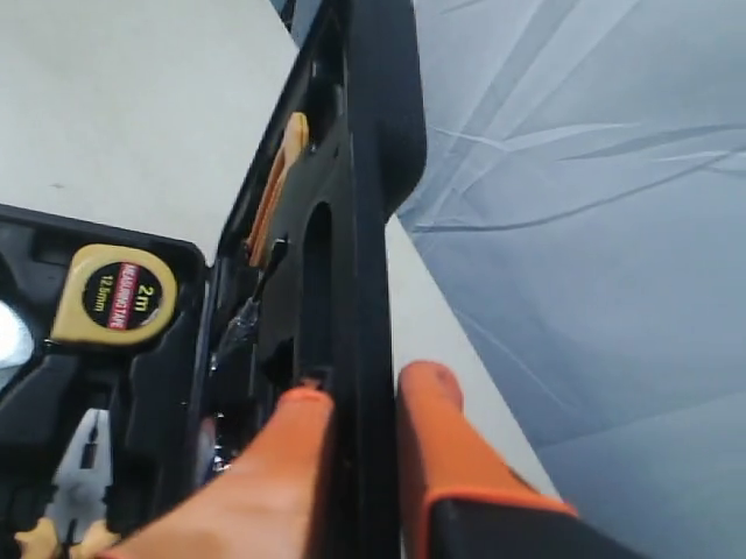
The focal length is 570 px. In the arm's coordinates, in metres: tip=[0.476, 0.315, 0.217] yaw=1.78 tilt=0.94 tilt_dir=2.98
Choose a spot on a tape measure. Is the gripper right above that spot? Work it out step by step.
Tape measure: pixel (118, 302)
Going straight down, the gripper lands at: (175, 498)
Gap right in the image ≈ -0.045 m
Gap up in the image ≈ 0.095 m
Image right, in the arm's axes = (cos(yaw), sin(yaw)) = (cos(1.78), sin(1.78)) = (-0.208, 0.978)
Image up, in the arm's axes = (-sin(yaw), cos(yaw)) = (-0.978, -0.208)
Move = gap right * image right + gap up * image up = -0.045 * (-0.208, 0.978) + 0.095 * (-0.978, -0.208) = (-0.084, -0.064) m
New position = tip + move = (0.476, 0.315) + (-0.084, -0.064) = (0.392, 0.251) m
Length of the move = sqrt((-0.084)^2 + (-0.064)^2) = 0.106 m
Lined up (within 0.02 m)? 0.106 >= 0.02, so no
